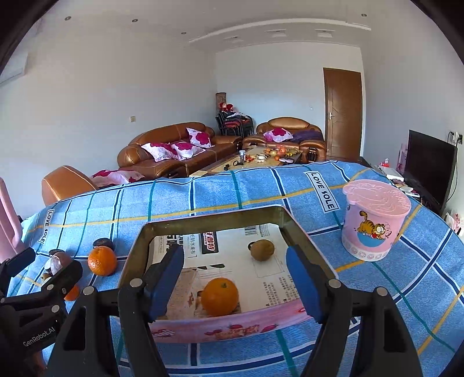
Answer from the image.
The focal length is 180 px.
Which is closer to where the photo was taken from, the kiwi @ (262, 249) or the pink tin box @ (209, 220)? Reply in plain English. Of the kiwi @ (262, 249) and the pink tin box @ (209, 220), the lower depth value goes to the kiwi.
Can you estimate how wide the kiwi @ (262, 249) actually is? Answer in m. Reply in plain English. The true width of the kiwi @ (262, 249) is 0.031 metres.
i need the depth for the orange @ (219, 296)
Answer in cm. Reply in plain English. The orange @ (219, 296) lies at roughly 13.8 centimetres from the camera.
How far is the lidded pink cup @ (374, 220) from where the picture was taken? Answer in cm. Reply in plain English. In this image, the depth of the lidded pink cup @ (374, 220) is roughly 15.8 centimetres.
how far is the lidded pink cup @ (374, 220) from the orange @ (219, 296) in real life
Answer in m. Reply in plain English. The actual distance between the orange @ (219, 296) and the lidded pink cup @ (374, 220) is close to 0.185 metres.
